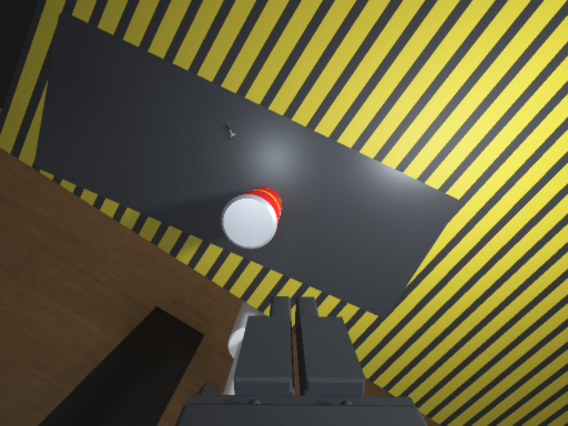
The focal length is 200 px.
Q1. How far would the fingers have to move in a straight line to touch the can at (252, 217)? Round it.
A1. That's about 0.12 m.

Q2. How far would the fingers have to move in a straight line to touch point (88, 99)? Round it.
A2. That's about 0.45 m.

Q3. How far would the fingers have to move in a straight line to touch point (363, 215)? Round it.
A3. That's about 0.25 m.

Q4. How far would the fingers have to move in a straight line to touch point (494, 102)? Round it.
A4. That's about 0.42 m.

